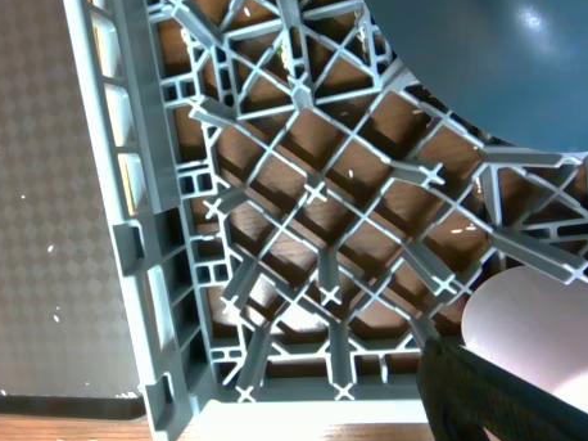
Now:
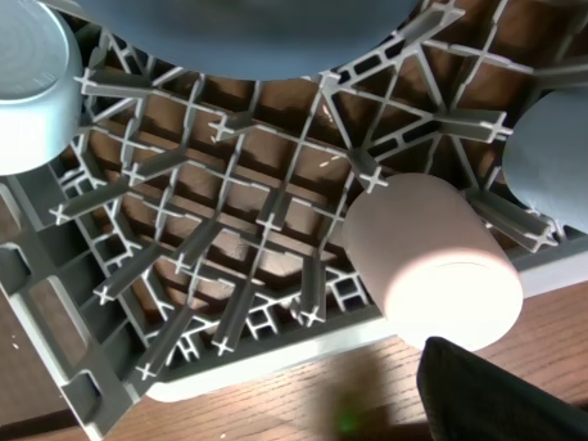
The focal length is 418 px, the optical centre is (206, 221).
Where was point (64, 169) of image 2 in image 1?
[185, 155]
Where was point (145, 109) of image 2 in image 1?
[291, 123]
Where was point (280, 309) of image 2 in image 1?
[364, 360]
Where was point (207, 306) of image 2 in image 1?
[283, 335]
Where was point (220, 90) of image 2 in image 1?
[377, 128]
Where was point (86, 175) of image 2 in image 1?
[209, 170]
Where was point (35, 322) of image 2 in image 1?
[141, 310]
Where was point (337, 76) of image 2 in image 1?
[513, 152]
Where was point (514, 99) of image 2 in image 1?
out of view
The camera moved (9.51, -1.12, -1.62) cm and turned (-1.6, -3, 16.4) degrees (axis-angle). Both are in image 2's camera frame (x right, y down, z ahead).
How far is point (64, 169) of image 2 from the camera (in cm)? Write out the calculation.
Same point in image 1: (185, 155)
Lens distortion: small
Without the rotation = (185, 155) rotated by (1.6, 3, -16.4) degrees = (187, 149)
Parallax in x = 187 - 64 = 123 px
Pixels from centre = 187 - 206 = -19 px
Depth = (focal length · move right - pixels from centre · move ahead) / parallax = (418 · 9.51 - (-19) · (-1.62)) / 123 = (3975.18 - 30.78) / 123 = 3944.4 / 123 = 32.1 cm
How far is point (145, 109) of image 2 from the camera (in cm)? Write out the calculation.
Same point in image 1: (291, 123)
Lens distortion: small
Without the rotation = (291, 123) rotated by (1.6, 3, -16.4) degrees = (281, 86)
Parallax in x = 281 - 145 = 136 px
Pixels from centre = 281 - 206 = 75 px
Depth = (focal length · move right - pixels from centre · move ahead) / parallax = (418 · 9.51 - 75 · (-1.62)) / 136 = (3975.18 - (-121.5)) / 136 = 4096.68 / 136 = 30.1 cm
